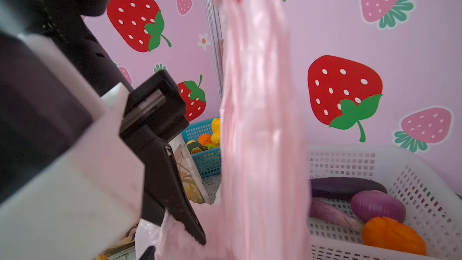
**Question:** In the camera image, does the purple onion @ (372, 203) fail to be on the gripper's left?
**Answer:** yes

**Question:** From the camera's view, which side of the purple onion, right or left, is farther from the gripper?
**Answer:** right

